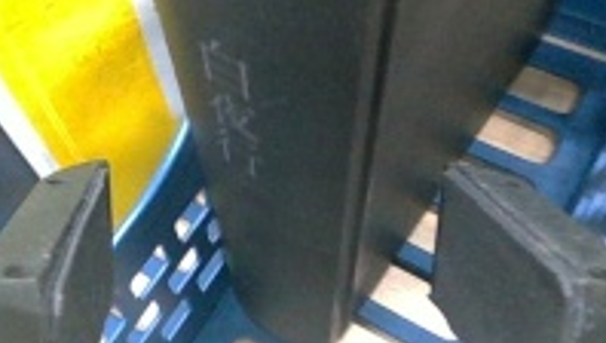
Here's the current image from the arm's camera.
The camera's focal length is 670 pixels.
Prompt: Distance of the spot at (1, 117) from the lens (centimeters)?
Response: 15.8

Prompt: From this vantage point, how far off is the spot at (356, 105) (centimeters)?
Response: 10.4

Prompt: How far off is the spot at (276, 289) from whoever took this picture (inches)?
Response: 7.0

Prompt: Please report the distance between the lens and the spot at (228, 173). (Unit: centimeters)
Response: 13.7

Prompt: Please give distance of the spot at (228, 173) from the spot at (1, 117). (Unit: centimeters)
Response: 6.5

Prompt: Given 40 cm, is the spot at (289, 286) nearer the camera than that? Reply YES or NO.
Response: YES

